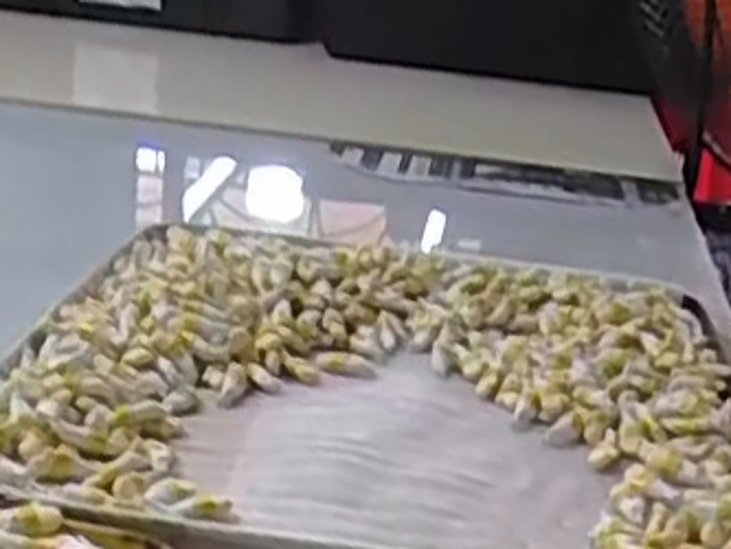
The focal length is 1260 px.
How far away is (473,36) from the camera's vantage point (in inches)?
37.36

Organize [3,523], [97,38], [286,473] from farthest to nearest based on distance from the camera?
[97,38], [286,473], [3,523]

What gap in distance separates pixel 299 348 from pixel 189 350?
43mm

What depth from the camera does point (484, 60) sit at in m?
0.976

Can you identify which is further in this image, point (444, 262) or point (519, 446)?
point (444, 262)

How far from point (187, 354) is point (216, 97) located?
0.637 metres

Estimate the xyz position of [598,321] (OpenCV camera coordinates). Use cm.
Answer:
(8.9, 1.8, 48.1)

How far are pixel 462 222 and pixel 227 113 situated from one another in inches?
14.82

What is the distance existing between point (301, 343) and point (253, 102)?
1.962ft

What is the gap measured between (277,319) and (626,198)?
30.8 centimetres

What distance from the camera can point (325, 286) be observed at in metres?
0.485

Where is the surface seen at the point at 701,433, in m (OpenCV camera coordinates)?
(0.110, 0.052, 0.408)

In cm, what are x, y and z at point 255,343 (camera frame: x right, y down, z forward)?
(-3.8, 2.4, 44.2)

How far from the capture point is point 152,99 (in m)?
1.037

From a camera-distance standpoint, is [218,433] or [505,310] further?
[505,310]

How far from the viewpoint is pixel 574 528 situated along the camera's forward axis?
1.180ft

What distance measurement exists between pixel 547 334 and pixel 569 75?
50.6 centimetres

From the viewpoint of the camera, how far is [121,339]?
422mm

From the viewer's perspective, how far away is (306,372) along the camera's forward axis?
44.4 cm

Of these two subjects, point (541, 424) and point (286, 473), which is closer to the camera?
point (286, 473)

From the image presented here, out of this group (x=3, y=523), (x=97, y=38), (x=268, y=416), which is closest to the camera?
(x=3, y=523)

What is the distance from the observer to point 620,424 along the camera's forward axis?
0.417m

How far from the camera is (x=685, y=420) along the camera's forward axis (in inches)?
16.29
